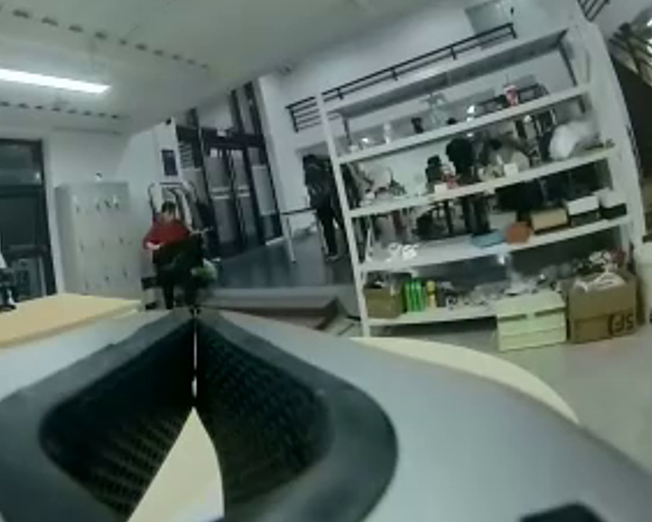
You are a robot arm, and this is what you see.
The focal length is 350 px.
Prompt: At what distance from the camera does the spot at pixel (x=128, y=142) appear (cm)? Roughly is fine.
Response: About 453 cm

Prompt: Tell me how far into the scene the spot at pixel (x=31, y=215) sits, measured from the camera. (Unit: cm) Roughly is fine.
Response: About 345 cm

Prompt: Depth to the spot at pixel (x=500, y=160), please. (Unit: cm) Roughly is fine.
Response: About 258 cm

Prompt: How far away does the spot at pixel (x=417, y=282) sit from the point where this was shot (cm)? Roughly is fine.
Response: About 286 cm

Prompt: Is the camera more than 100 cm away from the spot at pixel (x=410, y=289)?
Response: Yes

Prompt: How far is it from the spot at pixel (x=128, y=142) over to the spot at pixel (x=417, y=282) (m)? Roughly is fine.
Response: About 4.44 m

